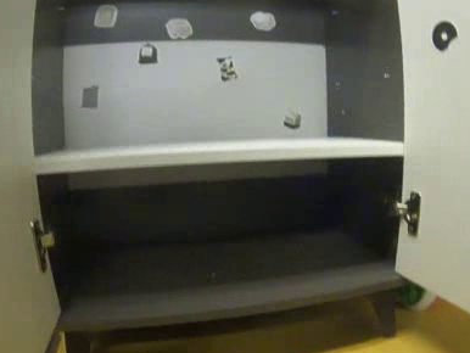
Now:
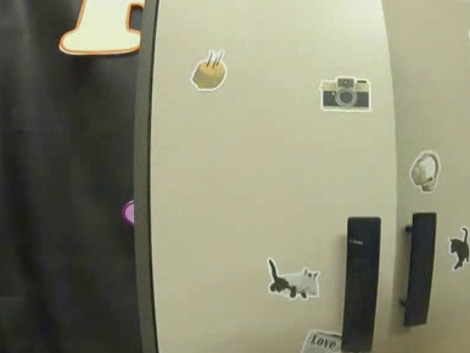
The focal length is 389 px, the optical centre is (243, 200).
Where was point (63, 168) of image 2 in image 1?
out of view
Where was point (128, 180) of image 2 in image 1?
hidden
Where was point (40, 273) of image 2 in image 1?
out of view
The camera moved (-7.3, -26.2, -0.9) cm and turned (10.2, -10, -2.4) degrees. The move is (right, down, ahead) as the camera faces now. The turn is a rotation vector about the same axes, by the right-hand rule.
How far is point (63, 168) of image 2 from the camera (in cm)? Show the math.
Same point in image 1: out of view, so can't triangulate
Depth by eye ≈ 71.8 cm
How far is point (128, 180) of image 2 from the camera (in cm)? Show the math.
Same point in image 1: hidden, so can't triangulate
Depth by eye ≈ 74.1 cm
